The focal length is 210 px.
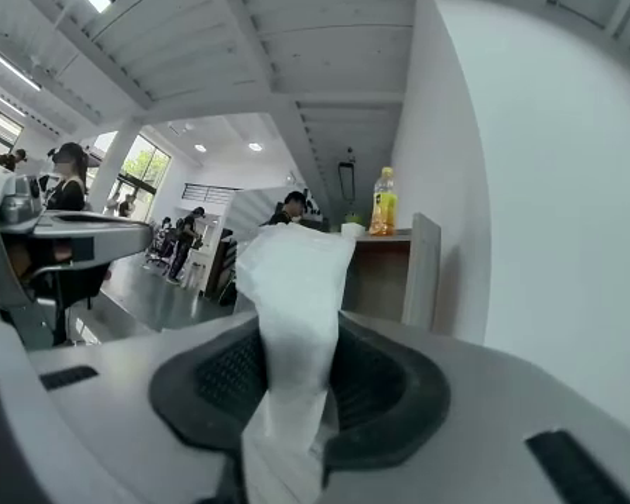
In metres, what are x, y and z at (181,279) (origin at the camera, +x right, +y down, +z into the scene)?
(-2.696, 0.646, 3.939)

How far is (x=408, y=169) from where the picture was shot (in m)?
1.281

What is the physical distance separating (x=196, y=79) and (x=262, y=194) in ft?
9.409

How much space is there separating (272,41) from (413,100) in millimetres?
1274

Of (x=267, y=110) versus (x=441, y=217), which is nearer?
(x=441, y=217)

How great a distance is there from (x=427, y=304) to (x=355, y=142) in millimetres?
2548

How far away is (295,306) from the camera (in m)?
0.103

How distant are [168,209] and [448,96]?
6.168m

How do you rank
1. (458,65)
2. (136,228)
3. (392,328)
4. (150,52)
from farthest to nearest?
(150,52) > (458,65) > (136,228) > (392,328)

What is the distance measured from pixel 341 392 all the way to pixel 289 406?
32 mm

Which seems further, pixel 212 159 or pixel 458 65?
pixel 212 159

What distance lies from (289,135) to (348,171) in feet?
2.864

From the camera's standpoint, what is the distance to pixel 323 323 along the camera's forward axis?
103 millimetres

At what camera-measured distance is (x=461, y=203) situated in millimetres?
472

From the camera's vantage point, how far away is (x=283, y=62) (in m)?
1.427

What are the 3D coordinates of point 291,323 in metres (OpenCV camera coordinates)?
(-0.011, 0.034, 0.101)

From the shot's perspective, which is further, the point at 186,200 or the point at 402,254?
the point at 186,200

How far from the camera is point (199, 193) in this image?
16.328ft

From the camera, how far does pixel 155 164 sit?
4484mm

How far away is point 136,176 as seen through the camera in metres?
4.194

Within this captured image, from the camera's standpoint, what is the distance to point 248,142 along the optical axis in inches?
167.48

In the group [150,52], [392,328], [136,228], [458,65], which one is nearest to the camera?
[392,328]

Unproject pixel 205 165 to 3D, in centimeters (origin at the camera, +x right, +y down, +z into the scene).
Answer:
(-304.0, -229.2, 506.8)
